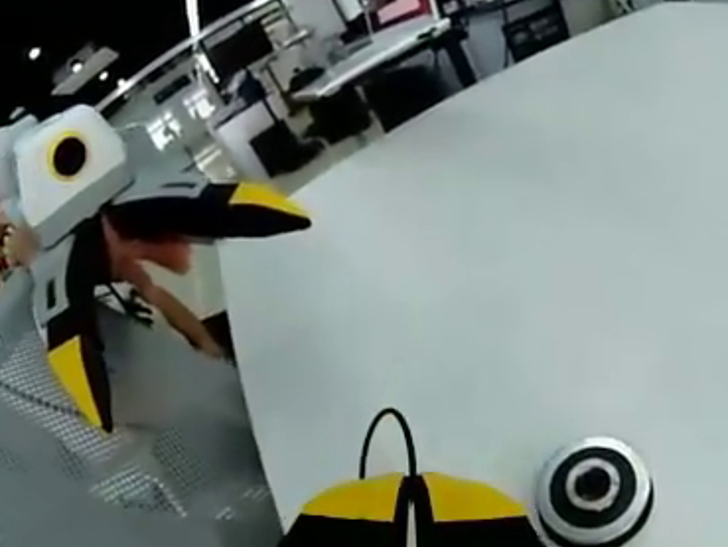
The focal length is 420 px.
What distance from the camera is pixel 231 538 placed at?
0.622 ft

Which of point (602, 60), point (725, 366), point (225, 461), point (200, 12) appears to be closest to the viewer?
point (725, 366)

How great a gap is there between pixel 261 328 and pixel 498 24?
6.526 feet

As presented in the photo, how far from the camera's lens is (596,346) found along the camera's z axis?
175mm

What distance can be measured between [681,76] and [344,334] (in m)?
0.475

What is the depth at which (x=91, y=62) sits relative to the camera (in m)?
3.337

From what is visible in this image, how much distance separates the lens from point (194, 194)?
227 millimetres

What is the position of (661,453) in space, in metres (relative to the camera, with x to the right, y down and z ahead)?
(0.113, 0.071, 0.120)

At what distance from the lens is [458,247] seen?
29.3 centimetres

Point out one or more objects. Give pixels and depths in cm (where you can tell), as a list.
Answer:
- wheel (598, 494): 10.9 cm
- ring (387, 443)

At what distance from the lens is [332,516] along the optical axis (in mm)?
78

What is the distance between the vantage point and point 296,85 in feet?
2.711

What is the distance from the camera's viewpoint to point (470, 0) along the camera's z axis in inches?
88.07

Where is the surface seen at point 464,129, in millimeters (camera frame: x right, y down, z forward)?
(120, -177, 478)

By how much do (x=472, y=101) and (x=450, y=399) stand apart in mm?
490

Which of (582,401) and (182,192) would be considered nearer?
(582,401)

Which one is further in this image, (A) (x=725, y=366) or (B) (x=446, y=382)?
(B) (x=446, y=382)

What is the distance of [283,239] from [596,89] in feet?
1.347
